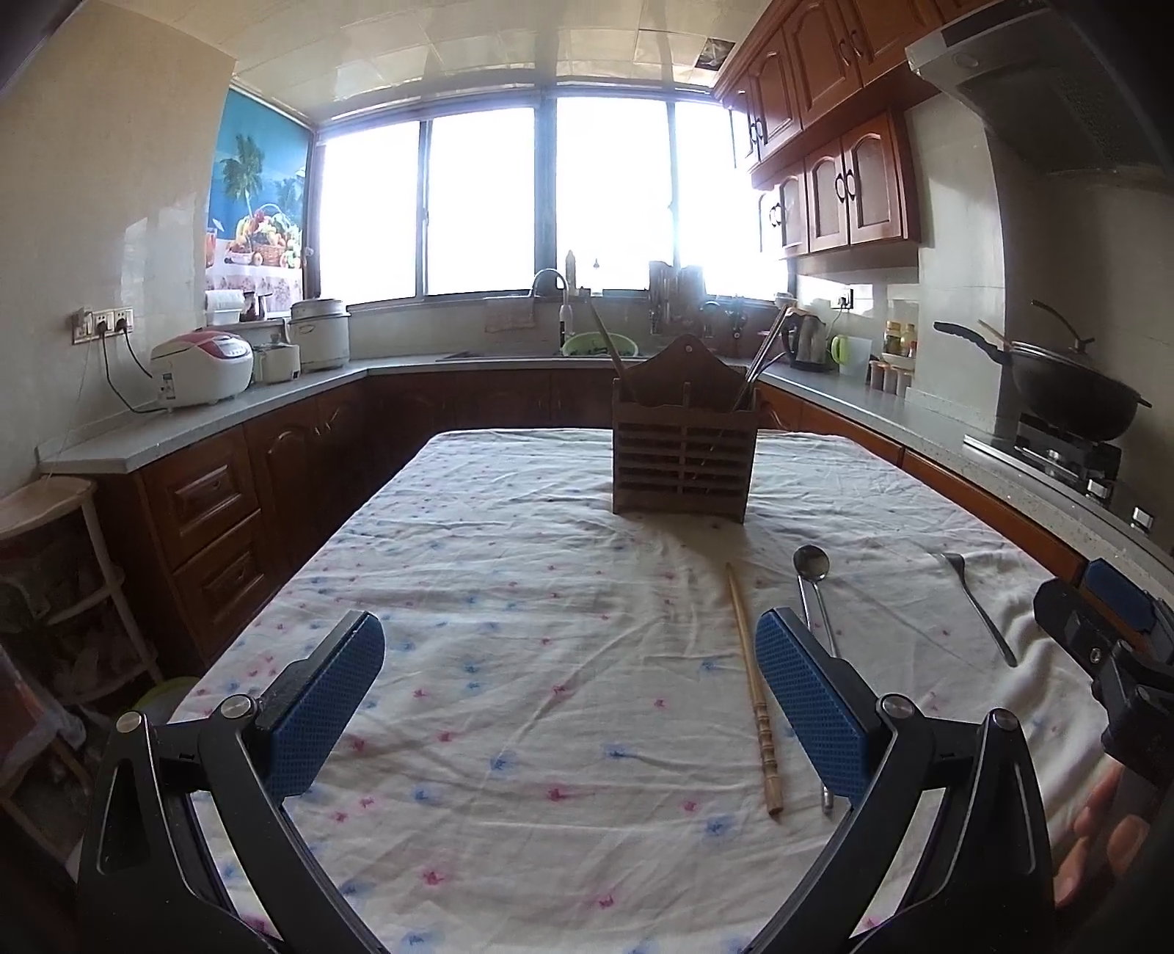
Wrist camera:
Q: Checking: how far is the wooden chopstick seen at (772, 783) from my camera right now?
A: 167 millimeters.
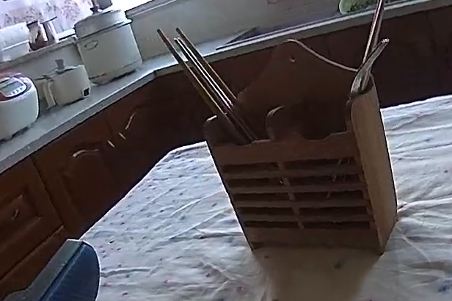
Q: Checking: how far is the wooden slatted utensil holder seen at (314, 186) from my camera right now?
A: 387 millimeters.
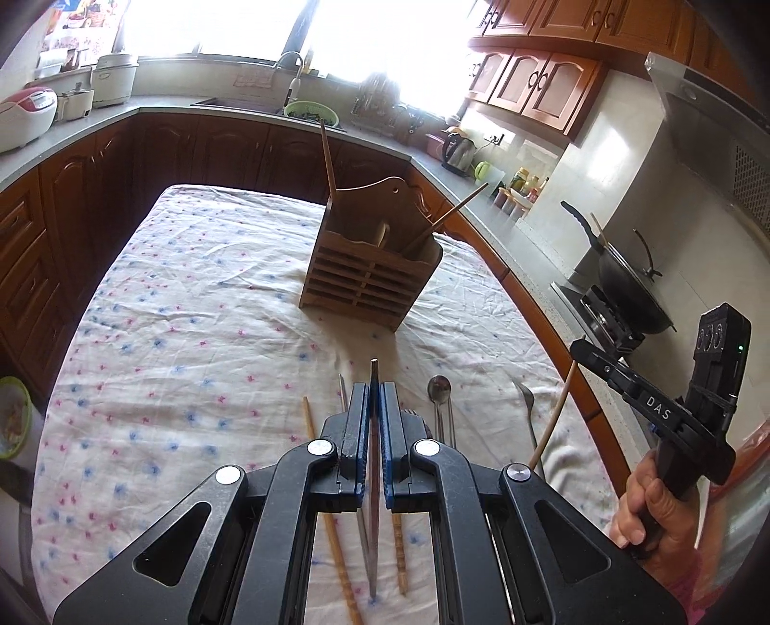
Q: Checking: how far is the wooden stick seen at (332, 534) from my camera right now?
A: 204 millimeters.
